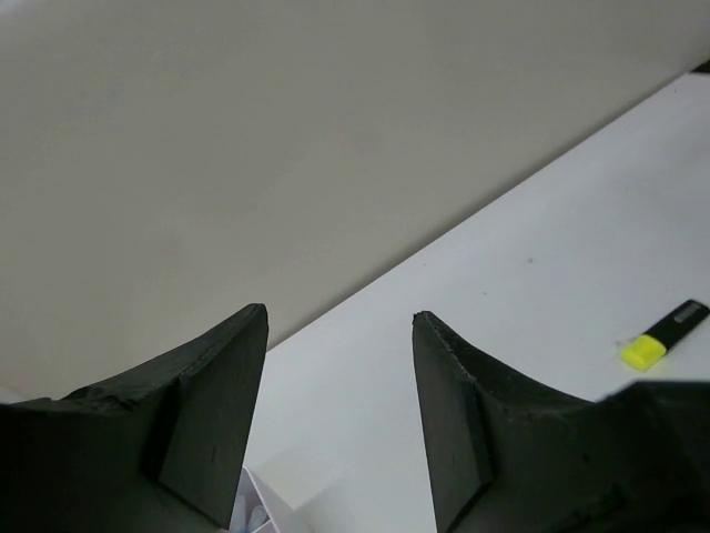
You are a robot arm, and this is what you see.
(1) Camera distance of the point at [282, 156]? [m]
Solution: approx. 0.519 m
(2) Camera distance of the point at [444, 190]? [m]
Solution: approx. 0.660 m
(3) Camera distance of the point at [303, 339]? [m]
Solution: approx. 0.638 m
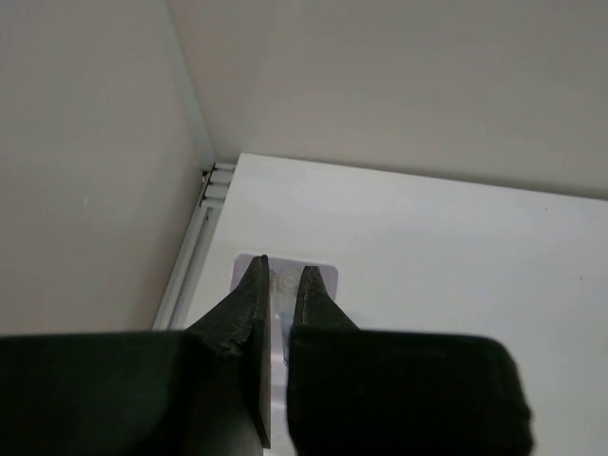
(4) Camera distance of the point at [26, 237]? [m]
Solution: approx. 0.262 m
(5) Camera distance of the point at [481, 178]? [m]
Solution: approx. 0.564 m
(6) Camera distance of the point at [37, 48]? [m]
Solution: approx. 0.255 m
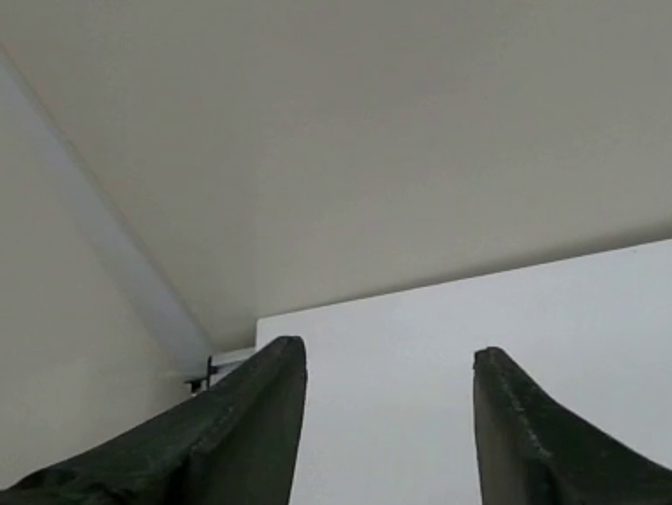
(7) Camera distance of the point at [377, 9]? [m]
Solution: approx. 0.362 m
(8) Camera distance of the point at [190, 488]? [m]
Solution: approx. 0.082 m
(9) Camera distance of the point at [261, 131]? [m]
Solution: approx. 0.411 m
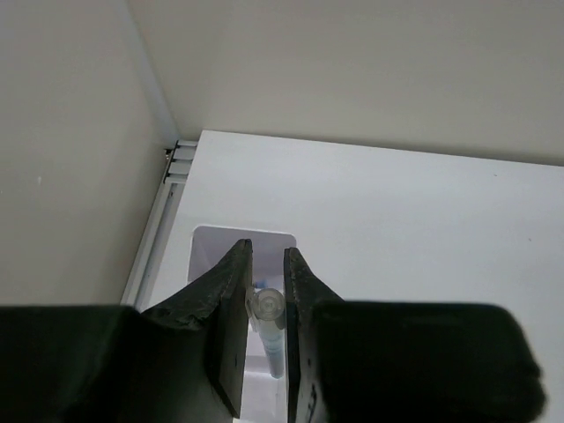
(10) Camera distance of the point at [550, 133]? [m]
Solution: approx. 0.501 m
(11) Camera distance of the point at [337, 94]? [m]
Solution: approx. 0.481 m
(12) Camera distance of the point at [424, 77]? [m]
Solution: approx. 0.446 m
